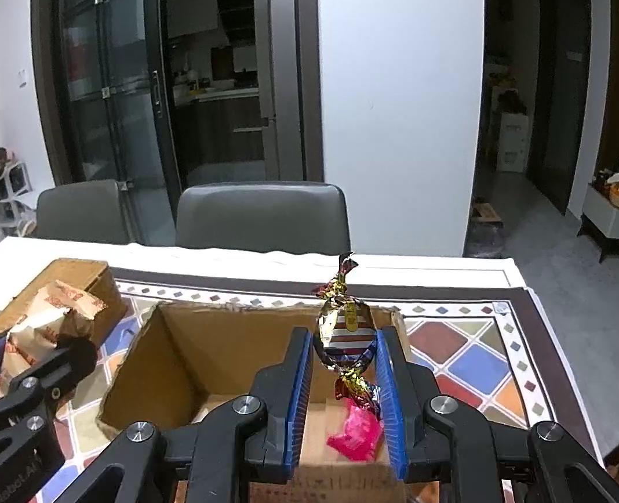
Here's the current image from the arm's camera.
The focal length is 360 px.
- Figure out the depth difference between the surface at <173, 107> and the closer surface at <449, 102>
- 0.356 metres
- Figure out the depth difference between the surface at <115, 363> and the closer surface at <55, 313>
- 0.317 metres
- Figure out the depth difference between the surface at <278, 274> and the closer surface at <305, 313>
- 0.314 metres
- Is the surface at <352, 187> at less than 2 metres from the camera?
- yes
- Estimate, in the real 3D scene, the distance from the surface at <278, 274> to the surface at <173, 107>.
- 1.270 metres
